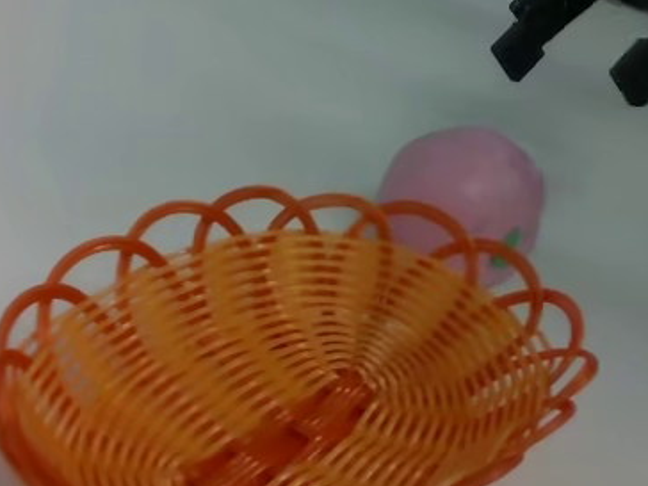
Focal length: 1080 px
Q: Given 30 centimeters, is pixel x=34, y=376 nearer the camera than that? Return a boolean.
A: true
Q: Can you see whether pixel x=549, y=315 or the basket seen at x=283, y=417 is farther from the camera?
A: pixel x=549, y=315
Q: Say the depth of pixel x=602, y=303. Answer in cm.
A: approximately 40.2 centimeters
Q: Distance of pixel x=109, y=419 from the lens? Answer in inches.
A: approximately 10.7 inches
